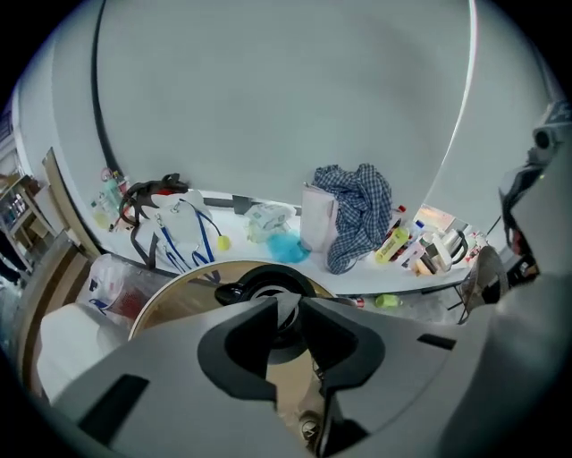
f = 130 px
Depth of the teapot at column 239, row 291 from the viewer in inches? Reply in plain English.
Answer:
The camera is 5.9 in from the teapot at column 239, row 291.
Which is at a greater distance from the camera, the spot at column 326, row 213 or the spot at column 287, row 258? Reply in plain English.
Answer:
The spot at column 287, row 258, I'd say.
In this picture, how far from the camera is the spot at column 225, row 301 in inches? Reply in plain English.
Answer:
It's 5.4 in away.
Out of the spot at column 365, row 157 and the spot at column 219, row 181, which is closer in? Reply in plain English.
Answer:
The closer one is the spot at column 365, row 157.
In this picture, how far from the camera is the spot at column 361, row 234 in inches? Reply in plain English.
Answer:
It's roughly 14.7 in from the lens.
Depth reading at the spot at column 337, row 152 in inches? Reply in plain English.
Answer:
Depth: 15.4 in.
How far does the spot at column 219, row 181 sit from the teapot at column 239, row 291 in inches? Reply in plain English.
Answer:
Roughly 19.5 in in a straight line.
